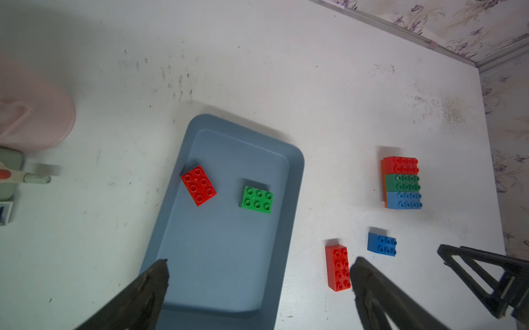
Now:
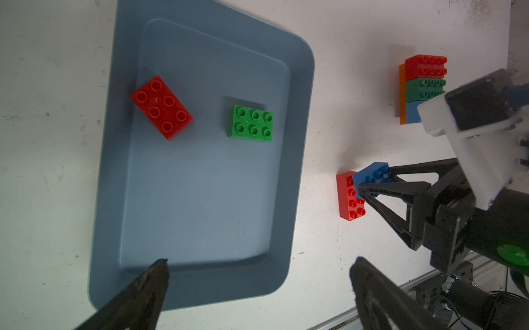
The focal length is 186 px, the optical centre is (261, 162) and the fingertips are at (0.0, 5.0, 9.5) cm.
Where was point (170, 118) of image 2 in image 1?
[202, 192]
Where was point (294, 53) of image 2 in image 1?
[291, 152]
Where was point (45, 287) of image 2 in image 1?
[93, 305]
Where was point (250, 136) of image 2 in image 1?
[254, 209]
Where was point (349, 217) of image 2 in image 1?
[335, 287]
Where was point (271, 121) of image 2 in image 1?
[271, 199]
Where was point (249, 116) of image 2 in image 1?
[255, 194]
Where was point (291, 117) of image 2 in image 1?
[287, 196]
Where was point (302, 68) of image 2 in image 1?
[296, 163]
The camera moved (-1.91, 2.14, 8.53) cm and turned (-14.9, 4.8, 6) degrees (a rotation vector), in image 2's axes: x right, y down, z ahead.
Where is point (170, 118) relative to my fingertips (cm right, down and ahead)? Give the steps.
In image 1: (202, 192)
Lens distortion: small, but non-square pixels can throw off triangulation
Depth by eye: about 17.8 cm
Right of the camera: about -8.8 cm
Down from the camera: about -4.0 cm
From the fingertips = (right, down, depth) - fingertips = (-8.8, -4.0, 17.8) - (0.0, 5.0, 9.5) = (-8.8, -9.0, 8.3) cm
Between the fingers? no
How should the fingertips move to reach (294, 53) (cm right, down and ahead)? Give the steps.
In image 1: (291, 152)
Lens distortion: small, but non-square pixels can throw off triangulation
Depth by eye: about 22.0 cm
Right of the camera: about 3.9 cm
Down from the camera: about -12.2 cm
From the fingertips = (right, down, depth) - fingertips = (3.9, -12.2, 22.0) - (0.0, 5.0, 9.5) = (3.9, -17.2, 12.5) cm
Between the fingers? no
